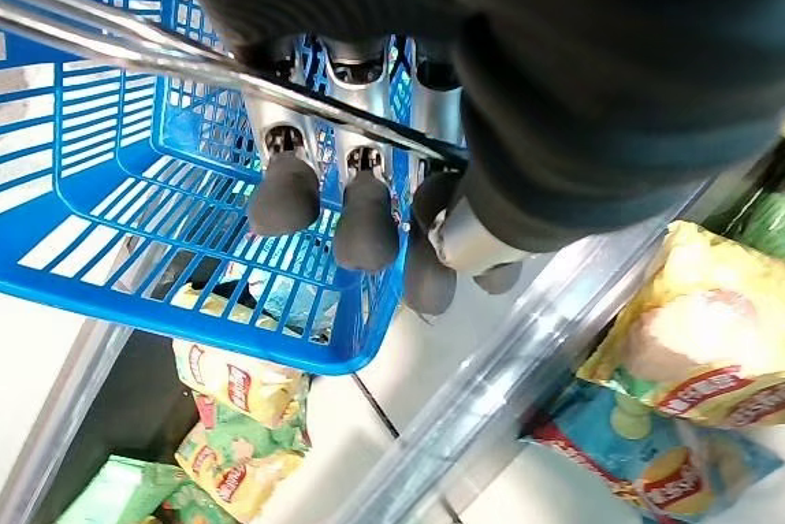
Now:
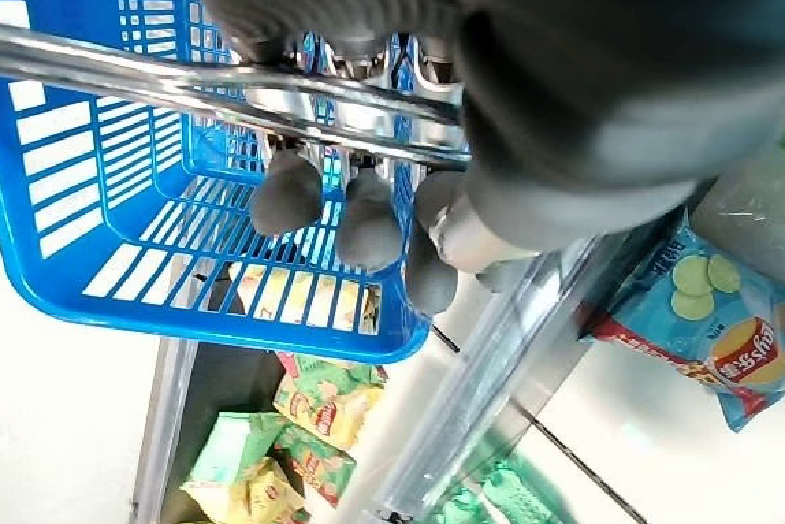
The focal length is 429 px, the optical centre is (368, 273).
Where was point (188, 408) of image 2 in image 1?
[75, 443]
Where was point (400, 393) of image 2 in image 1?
[319, 467]
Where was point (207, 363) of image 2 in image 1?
[113, 394]
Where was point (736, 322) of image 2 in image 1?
[668, 448]
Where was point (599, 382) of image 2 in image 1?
[527, 487]
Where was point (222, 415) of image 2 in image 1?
[112, 458]
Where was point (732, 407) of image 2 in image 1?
out of view
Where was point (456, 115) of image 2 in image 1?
moved
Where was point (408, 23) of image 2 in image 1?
on the gripper
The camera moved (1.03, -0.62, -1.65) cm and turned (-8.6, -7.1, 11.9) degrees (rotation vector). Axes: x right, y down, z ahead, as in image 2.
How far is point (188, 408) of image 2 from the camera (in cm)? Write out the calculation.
Same point in image 1: (75, 443)
Lens distortion: small
With the camera's turn undone = (75, 443) rotated by (8.6, 7.1, -11.9) degrees = (189, 408)
Parallax in x = 189 - 188 = 1 px, too small to triangulate
Estimated depth ≈ 76.0 cm
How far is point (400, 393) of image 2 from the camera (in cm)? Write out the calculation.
Same point in image 1: (319, 467)
Lens distortion: small
With the camera's turn undone = (319, 467) rotated by (8.6, 7.1, -11.9) degrees = (406, 394)
Parallax in x = 406 - 400 = 6 px, too small to triangulate
Estimated depth ≈ 78.5 cm
